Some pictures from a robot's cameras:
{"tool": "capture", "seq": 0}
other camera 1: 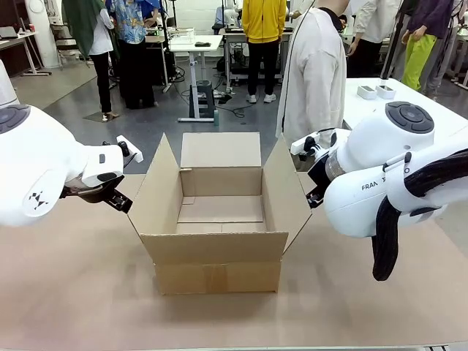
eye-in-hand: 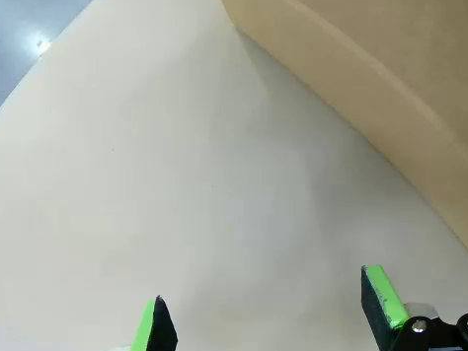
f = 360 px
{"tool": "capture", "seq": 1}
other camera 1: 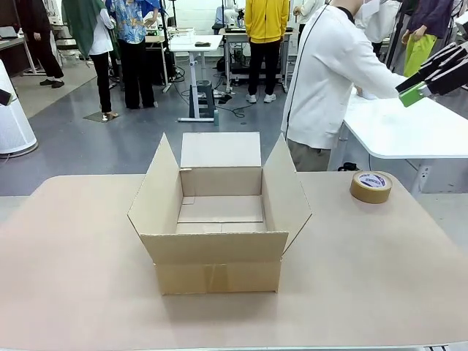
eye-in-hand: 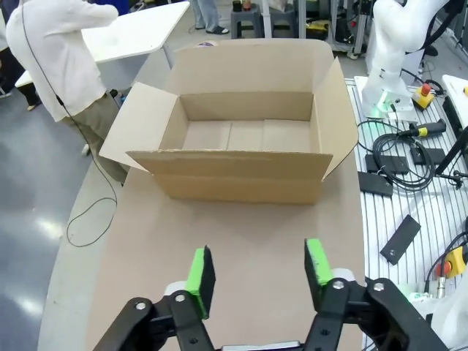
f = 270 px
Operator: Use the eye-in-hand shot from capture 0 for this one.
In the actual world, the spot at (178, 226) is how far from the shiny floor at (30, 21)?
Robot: Somewhere around 68.5 in.
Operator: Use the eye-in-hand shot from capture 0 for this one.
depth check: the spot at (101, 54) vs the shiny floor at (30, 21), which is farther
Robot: It would be the shiny floor at (30, 21).
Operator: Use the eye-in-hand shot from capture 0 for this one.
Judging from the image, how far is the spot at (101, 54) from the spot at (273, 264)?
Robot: Approximately 9.0 in.
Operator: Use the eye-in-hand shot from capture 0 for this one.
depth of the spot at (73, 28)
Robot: Somewhere near 12.0 in.
